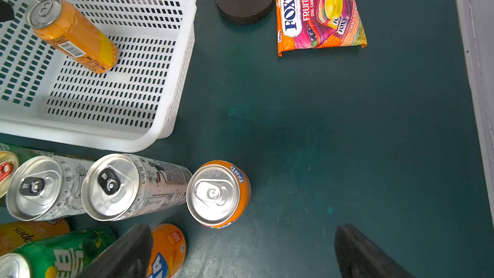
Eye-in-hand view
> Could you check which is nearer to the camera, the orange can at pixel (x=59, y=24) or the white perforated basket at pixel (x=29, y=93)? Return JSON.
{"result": "orange can"}
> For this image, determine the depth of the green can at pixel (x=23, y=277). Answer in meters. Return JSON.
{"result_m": 0.188}
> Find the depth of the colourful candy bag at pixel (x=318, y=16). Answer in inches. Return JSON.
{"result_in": 13.5}
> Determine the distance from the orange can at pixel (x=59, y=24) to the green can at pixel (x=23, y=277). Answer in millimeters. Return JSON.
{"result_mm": 292}
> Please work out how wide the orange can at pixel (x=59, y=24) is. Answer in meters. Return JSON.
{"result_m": 0.063}
